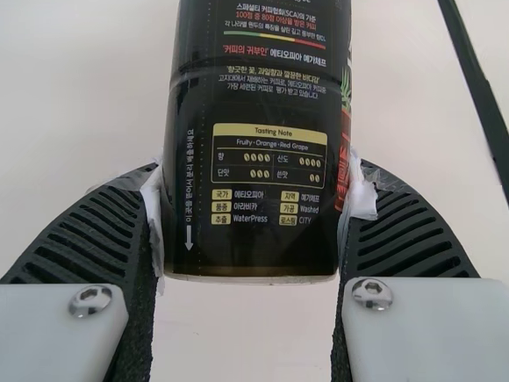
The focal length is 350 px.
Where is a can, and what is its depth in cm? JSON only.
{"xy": [258, 122], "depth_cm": 9.2}
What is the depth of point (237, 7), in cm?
9.5
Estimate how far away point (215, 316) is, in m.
0.192
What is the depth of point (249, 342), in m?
0.188
